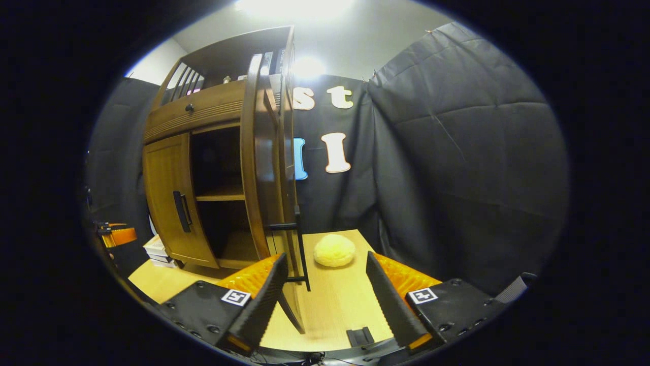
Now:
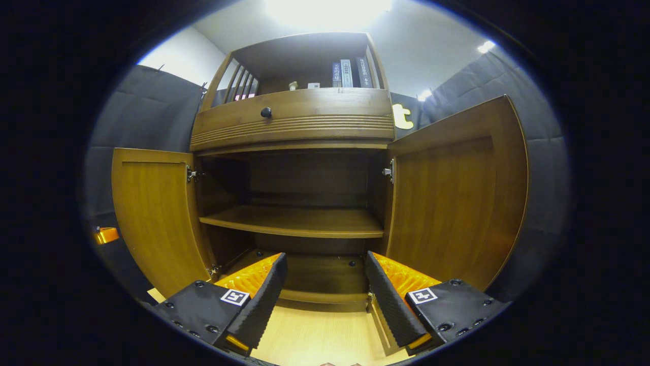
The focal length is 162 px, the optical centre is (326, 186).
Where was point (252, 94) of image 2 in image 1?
[197, 89]
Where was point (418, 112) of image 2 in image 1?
[361, 92]
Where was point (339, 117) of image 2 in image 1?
[237, 102]
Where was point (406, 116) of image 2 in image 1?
[347, 96]
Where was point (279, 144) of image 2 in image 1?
[197, 129]
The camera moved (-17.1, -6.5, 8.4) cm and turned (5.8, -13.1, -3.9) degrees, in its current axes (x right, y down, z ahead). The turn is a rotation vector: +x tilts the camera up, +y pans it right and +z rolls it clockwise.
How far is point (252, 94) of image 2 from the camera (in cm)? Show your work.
Match in image 1: (197, 89)
Lens distortion: too large to triangulate
Estimated depth ≈ 70.9 cm
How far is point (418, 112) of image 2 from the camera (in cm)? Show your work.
Match in image 1: (361, 92)
Lens distortion: too large to triangulate
Estimated depth ≈ 119.6 cm
